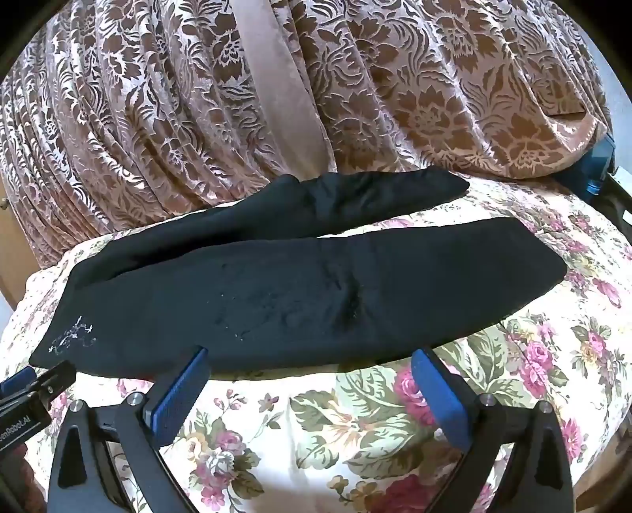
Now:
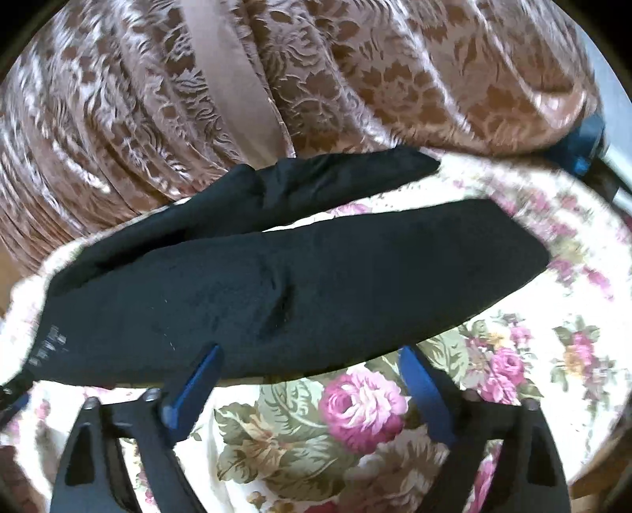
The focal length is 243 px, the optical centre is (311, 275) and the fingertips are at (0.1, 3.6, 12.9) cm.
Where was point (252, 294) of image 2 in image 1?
[319, 293]
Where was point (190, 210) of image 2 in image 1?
[236, 213]
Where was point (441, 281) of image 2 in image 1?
[481, 286]
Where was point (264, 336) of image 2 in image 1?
[335, 331]
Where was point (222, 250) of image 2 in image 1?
[279, 253]
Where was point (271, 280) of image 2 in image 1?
[335, 282]
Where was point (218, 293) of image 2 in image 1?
[281, 291]
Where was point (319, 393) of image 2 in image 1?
[392, 378]
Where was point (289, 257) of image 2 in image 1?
[349, 262]
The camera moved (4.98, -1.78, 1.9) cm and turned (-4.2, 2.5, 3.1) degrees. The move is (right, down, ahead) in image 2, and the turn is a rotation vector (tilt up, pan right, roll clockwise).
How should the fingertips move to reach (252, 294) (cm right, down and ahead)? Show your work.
Same point in image 1: (319, 293)
Lens distortion: small
With the camera's turn undone = (319, 293) rotated by (4.2, -2.5, -3.1) degrees = (309, 275)
Shift in x = 309 - 252 = 57 px
Pixels from centre = 309 - 311 = -2 px
Depth = (focal length × move right - pixels from centre × move ahead) / shift = (243 × 4.98 - (-2) × 1.9) / 57 = (1210.14 - (-3.8)) / 57 = 1213.94 / 57 = 21.3 cm
Right of the camera = (x - centre x) × depth / focal length = (252 - 311) × 21.3 / 243 = -5.2 cm
Down from the camera = (y - centre y) × depth / focal length = (294 - 275) × 21.3 / 243 = 1.7 cm
Offset = (right, down, depth) - fingertips = (-5.2, 1.7, 21.3) - (0.1, 3.6, 12.9) = (-5.3, -1.9, 8.4) cm
Is that point where the fingertips would close? no
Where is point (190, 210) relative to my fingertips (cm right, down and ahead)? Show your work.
Same point in image 1: (236, 213)
Lens distortion: too large to triangulate
Estimated depth ≈ 29.8 cm
Right of the camera ≈ -16.7 cm
Down from the camera ≈ -9.0 cm
Offset = (right, down, depth) - fingertips = (-16.7, -9.0, 29.8) - (0.1, 3.6, 12.9) = (-16.8, -12.6, 16.9) cm
Is that point where the fingertips would close? no
